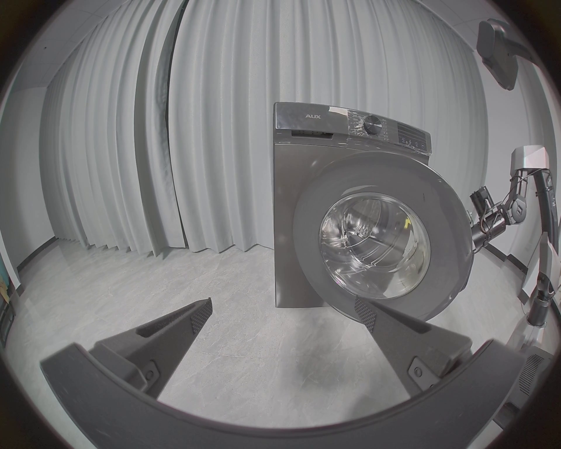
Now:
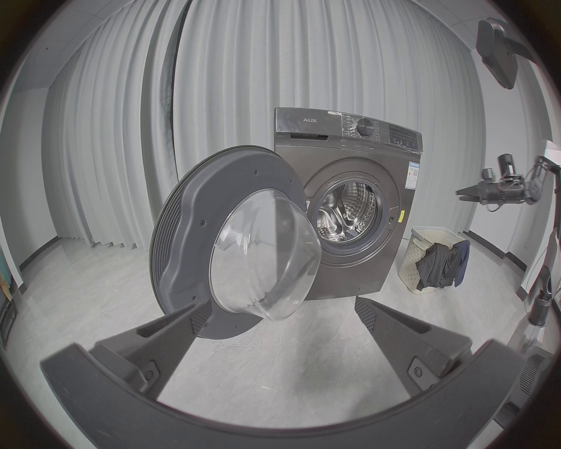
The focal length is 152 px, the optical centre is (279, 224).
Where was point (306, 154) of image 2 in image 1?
[308, 153]
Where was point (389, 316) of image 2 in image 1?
on the gripper
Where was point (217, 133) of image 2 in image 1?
[213, 132]
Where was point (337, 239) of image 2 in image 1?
[338, 245]
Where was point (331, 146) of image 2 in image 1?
[336, 145]
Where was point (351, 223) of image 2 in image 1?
[354, 227]
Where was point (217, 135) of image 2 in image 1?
[214, 134]
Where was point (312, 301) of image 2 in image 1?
[312, 308]
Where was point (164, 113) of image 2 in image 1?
[159, 111]
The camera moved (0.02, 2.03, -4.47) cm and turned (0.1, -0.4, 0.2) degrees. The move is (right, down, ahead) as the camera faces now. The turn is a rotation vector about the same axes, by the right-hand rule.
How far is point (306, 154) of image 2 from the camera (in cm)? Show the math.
Same point in image 1: (308, 153)
Lens distortion: small
Without the rotation = (308, 153) rotated by (-0.1, 0.4, -0.2) degrees = (309, 153)
Disparity in x = 309 - 306 = 3 px, too small to triangulate
Depth ≈ 45.6 cm
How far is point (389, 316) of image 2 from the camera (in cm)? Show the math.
Same point in image 1: it moves with the camera, so can't triangulate
Depth ≈ 6.1 cm
